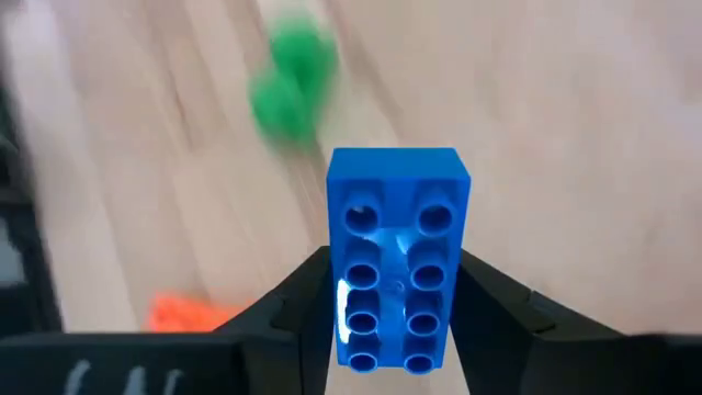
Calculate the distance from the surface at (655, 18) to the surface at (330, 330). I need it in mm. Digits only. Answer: 236
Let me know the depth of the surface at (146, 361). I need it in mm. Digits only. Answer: 35
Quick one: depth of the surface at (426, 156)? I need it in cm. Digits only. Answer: 8.5
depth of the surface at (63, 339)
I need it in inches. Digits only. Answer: 1.4
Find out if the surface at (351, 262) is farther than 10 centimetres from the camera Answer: No.
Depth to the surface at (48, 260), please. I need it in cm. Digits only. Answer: 21.5
